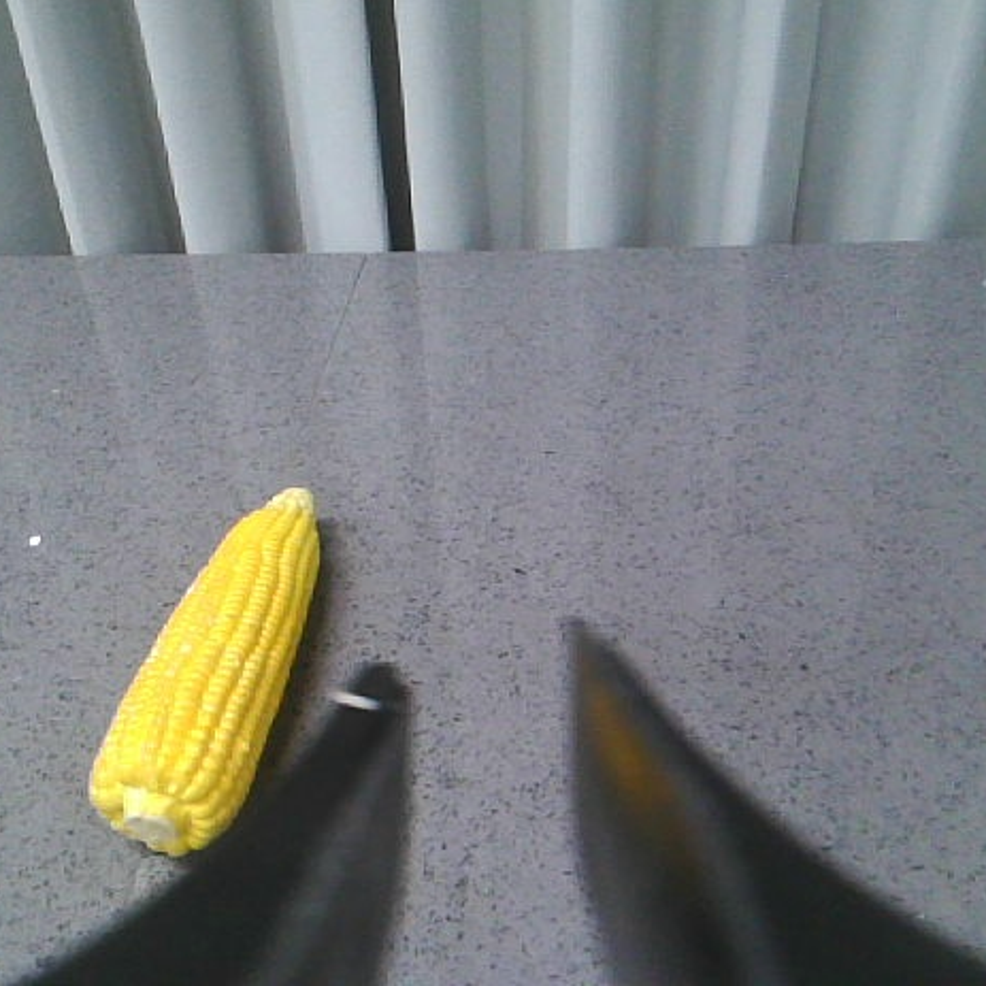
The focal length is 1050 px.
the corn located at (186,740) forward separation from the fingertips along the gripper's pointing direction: 19 cm
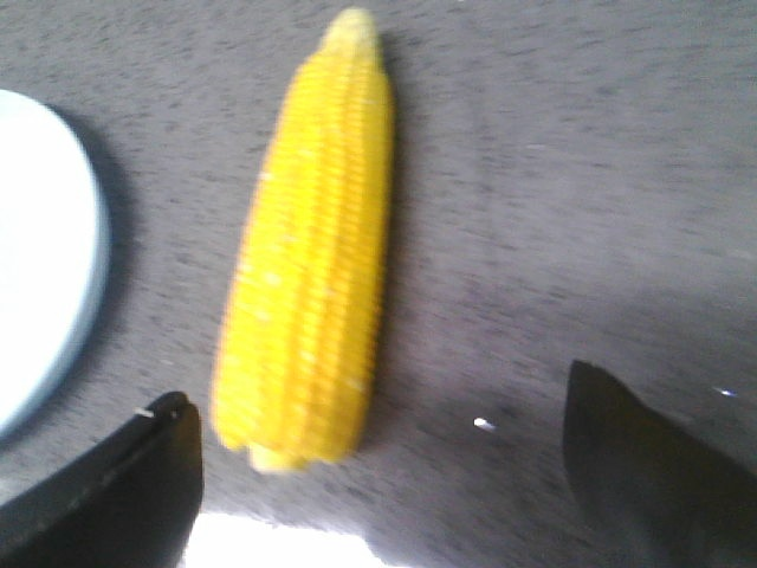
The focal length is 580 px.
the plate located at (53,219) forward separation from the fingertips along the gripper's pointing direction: 16 cm
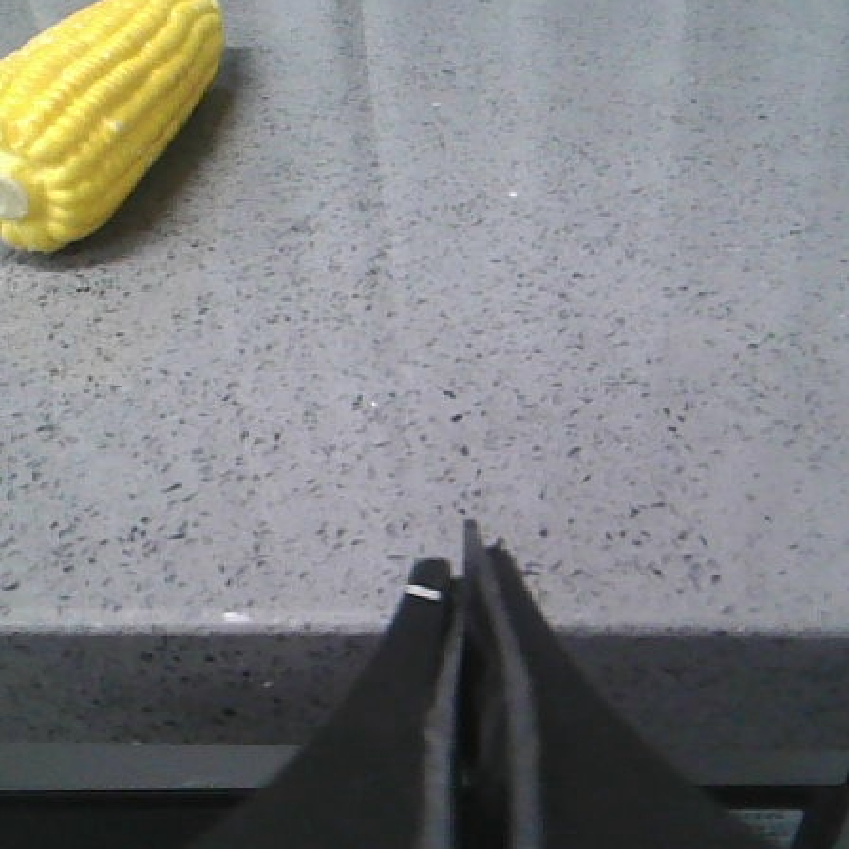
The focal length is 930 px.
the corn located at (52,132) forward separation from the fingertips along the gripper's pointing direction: 16 cm
